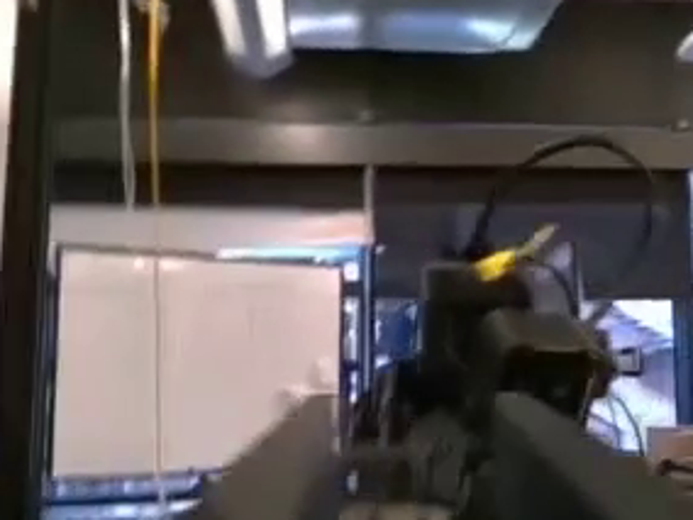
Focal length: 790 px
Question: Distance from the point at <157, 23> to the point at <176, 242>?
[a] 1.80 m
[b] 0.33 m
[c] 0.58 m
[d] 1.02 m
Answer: [d]

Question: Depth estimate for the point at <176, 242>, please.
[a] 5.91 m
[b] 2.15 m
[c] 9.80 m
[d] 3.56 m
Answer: [d]

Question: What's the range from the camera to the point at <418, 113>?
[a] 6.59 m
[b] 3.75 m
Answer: [b]

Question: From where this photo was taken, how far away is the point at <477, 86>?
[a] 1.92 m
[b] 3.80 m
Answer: [b]

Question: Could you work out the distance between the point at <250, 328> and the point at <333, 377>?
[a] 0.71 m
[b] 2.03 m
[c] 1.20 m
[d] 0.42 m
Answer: [d]

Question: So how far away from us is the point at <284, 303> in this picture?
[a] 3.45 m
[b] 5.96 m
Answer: [a]

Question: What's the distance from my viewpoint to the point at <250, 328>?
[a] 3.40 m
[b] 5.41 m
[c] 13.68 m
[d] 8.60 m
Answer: [a]

